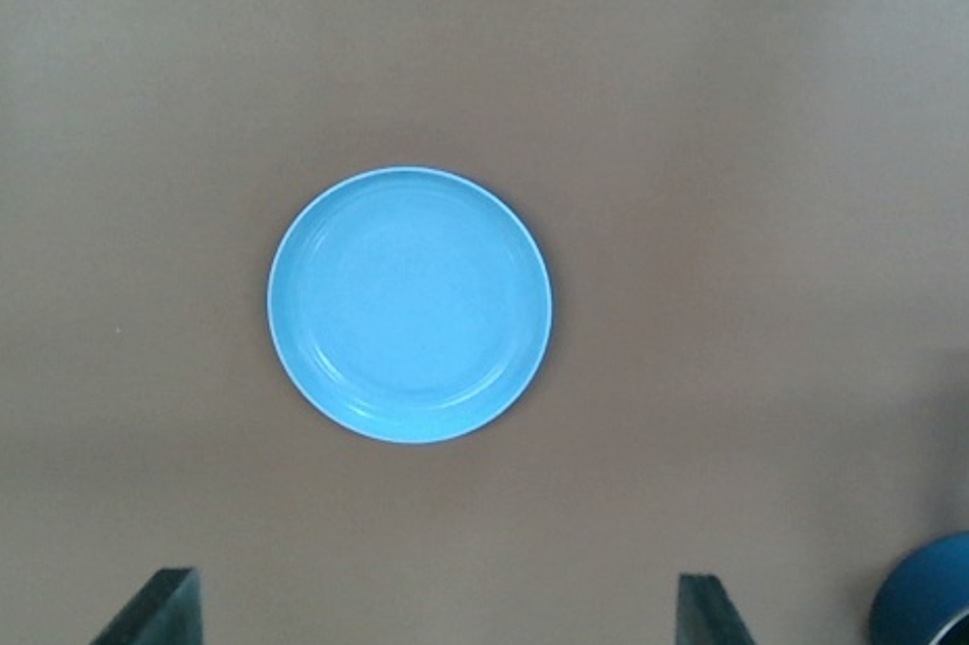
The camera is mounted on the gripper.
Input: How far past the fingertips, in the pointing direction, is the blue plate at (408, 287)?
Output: ~42.4 cm
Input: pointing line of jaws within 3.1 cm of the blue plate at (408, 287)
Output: No
